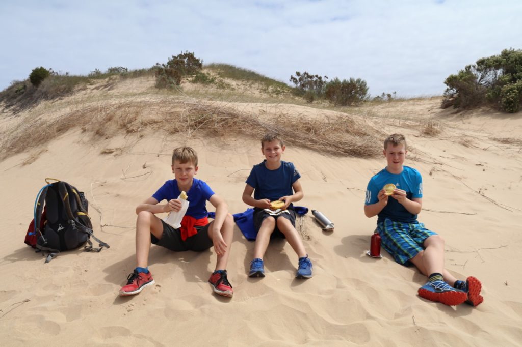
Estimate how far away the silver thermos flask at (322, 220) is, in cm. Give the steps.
Edge pixels: (311, 210), (332, 230)
Actual size ≈ 35.5 cm
Apparent size = sqrt((332 - 311)^2 + (230 - 210)^2) = 29 px
Focal length ≈ 340 px
Depth = focal length * actual size / apparent size = 340 * 35.5 / 29 = 416.2 cm
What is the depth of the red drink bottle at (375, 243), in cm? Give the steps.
Edge pixels: (375, 232), (374, 258)
Actual size ≈ 25.5 cm
Apparent size = sqrt((375 - 374)^2 + (258 - 232)^2) = 26 px
Depth = focal length * actual size / apparent size = 340 * 25.5 / 26 = 333.5 cm
